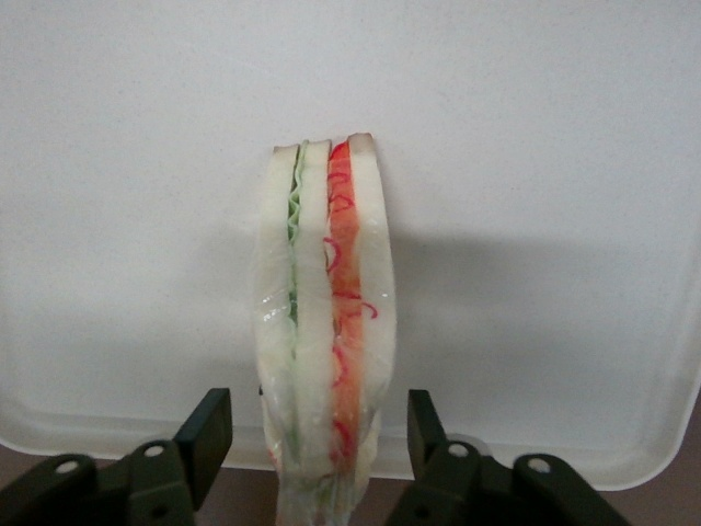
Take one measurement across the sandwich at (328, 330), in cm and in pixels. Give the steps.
True span ≈ 4.9 cm
Opposite edges: (254, 334), (396, 327)
Span in pixels = √((396 − 254)² + (334 − 327)²) = 142 px
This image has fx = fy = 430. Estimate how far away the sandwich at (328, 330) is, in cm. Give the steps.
Depth = focal length × true span / span in pixels = 430 × 4.9 / 142 = 14.8 cm
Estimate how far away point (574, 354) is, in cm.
22.3
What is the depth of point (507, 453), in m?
0.240
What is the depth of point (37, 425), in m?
0.233
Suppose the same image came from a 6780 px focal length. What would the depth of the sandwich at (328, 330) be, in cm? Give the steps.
Depth = focal length × true span / span in pixels = 6780 × 4.9 / 142 = 234.0 cm
